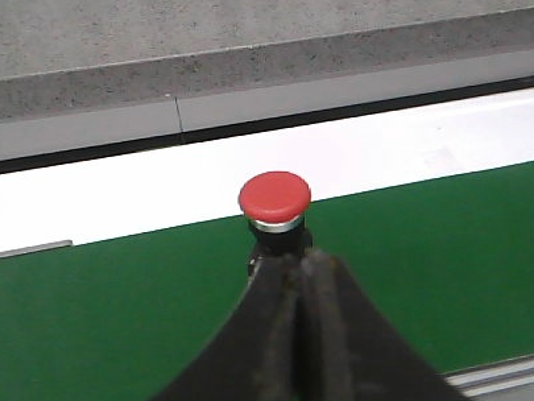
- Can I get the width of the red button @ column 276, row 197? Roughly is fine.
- 4cm
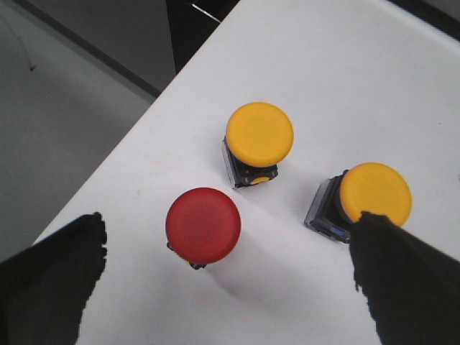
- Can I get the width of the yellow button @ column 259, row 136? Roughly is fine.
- 4cm
